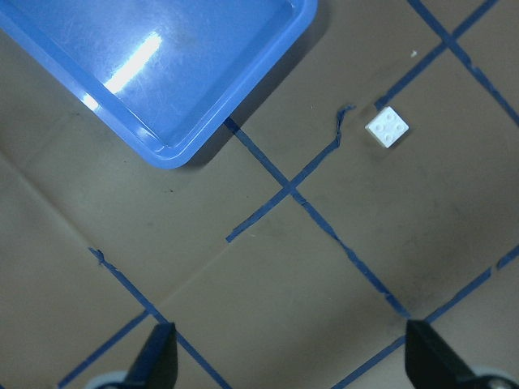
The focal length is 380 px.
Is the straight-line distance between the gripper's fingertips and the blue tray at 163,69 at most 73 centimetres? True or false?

True

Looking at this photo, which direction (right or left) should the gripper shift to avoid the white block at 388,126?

left

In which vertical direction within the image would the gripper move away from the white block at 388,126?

down

